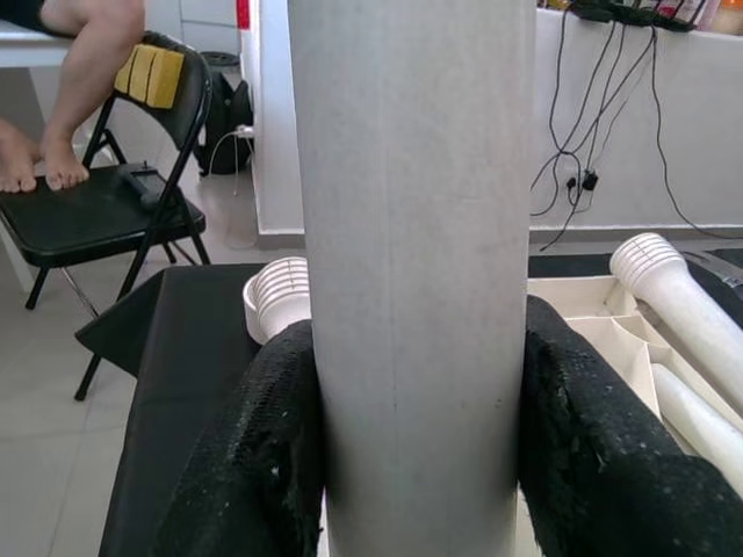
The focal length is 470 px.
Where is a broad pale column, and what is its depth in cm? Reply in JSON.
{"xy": [413, 87], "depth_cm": 5.8}
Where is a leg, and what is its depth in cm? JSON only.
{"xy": [107, 26], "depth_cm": 98.0}
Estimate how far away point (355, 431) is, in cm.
7.1
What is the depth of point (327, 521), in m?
0.084
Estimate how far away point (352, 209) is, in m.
0.063
